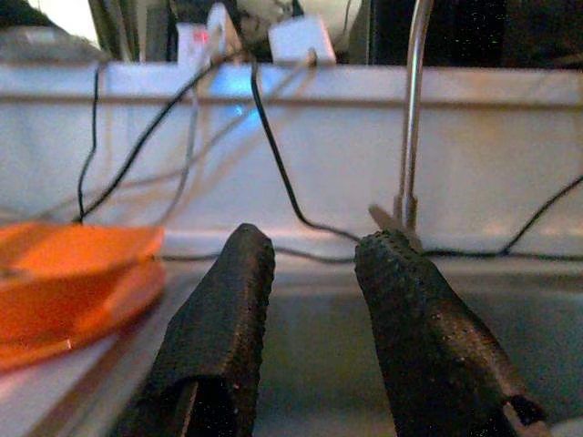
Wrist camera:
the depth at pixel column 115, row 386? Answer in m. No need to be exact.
About 0.21 m.
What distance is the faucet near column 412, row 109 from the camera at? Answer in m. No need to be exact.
About 0.39 m.
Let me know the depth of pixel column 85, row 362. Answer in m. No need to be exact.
About 0.24 m.
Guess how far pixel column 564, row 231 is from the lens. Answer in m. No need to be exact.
About 0.47 m.
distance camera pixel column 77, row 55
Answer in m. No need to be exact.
About 0.39 m.
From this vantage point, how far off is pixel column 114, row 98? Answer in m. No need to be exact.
About 0.43 m.
